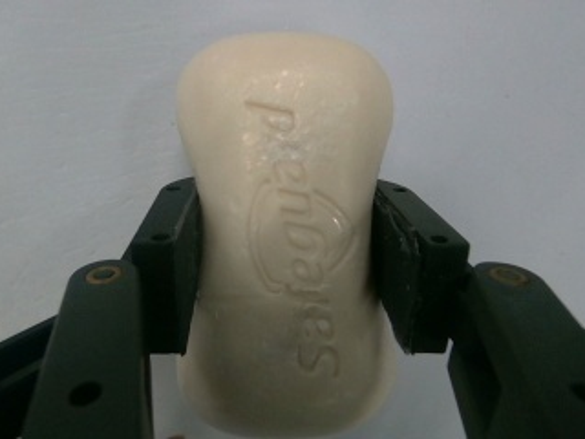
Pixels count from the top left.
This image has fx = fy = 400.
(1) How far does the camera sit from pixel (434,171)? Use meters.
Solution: 0.128 meters
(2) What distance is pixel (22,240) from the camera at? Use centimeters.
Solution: 10.7 centimeters
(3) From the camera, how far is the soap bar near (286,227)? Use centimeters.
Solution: 7.5 centimeters
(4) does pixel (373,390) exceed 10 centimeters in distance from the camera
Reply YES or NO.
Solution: NO
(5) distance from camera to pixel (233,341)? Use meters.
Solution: 0.077 meters
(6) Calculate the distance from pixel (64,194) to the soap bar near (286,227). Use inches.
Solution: 2.9 inches
